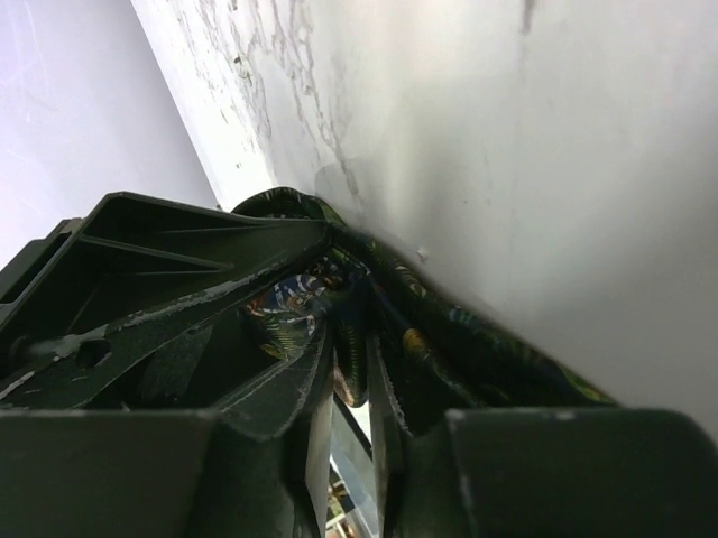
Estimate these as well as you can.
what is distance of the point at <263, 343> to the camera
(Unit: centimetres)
approximately 16.2 centimetres
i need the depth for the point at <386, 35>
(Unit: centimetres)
approximately 7.6 centimetres
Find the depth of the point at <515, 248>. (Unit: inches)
approximately 2.8 inches
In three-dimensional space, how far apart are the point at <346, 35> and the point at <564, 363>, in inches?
approximately 2.9 inches
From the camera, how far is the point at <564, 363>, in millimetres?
approximately 71 millimetres
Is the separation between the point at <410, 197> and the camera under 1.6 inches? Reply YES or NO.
NO
